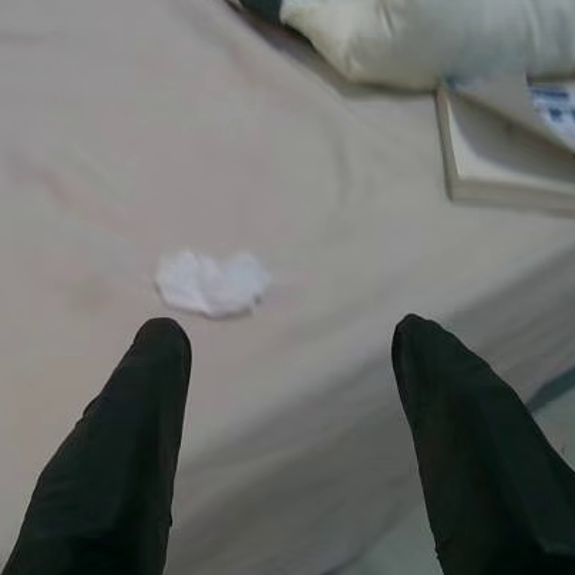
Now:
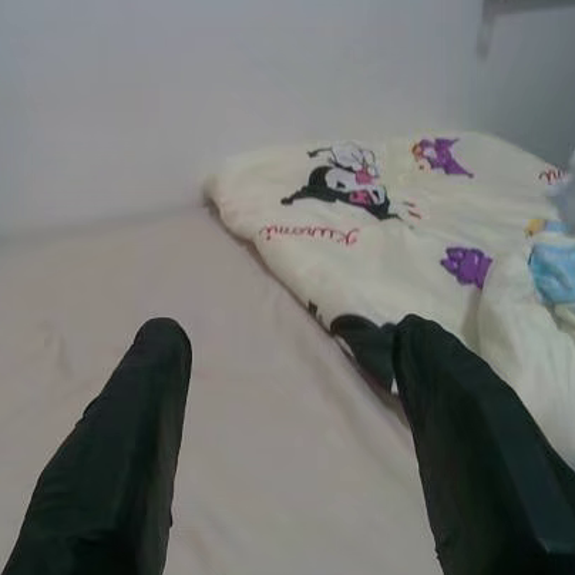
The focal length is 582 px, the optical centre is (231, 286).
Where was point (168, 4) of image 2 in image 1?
out of view
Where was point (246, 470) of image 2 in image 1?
[111, 109]
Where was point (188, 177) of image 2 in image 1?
out of view
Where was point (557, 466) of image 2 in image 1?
on the gripper
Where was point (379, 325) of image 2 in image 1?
out of view
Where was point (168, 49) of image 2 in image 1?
out of view
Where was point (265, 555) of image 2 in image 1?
[134, 177]
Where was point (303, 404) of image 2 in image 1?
[180, 50]
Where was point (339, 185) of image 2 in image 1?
out of view
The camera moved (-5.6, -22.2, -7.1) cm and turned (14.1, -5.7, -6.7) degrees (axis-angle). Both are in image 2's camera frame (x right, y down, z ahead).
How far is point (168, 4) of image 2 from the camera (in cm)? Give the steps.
In image 1: out of view, so can't triangulate
Depth by eye ≈ 86.8 cm
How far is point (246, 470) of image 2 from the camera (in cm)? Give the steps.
In image 1: (111, 109)
Lens distortion: small
Without the rotation = (111, 109) rotated by (-14.1, 5.7, 6.7) degrees = (186, 250)
Parallax in y = 250 - 470 = -220 px
Pixels from centre = 250 - 286 = -36 px
Depth = (focal length × move down - pixels from centre × move ahead) / parallax = (582 × (-22.2) - (-36) × (-7.1)) / (-220) = (-12920.4 - 255.6) / (-220) = -13176 / (-220) = 59.9 cm
